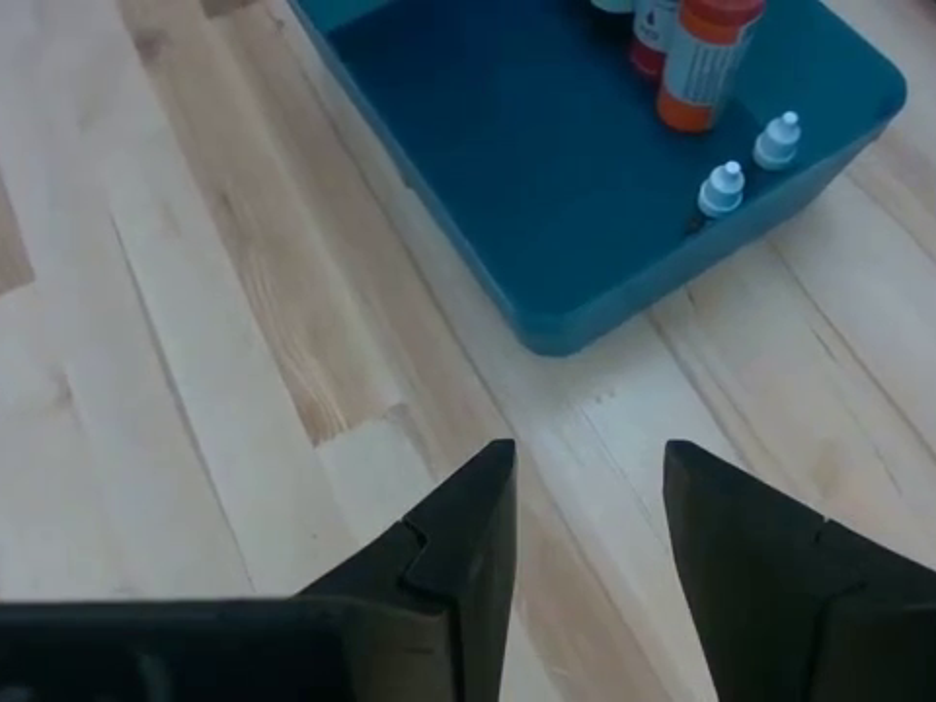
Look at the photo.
Judging by the photo, are the gripper fingertips left of the bigger orange bottle or right of it?
left
Quick one: is the gripper right or left of the blue tray at (500, 94) in the frame?
right
Looking at the photo, should the gripper move up or down to increase its distance from the blue tray at (500, 94)?
down
Advancing 11 cm: do the gripper fingertips pass the blue tray at (500, 94)? (yes/no)
no
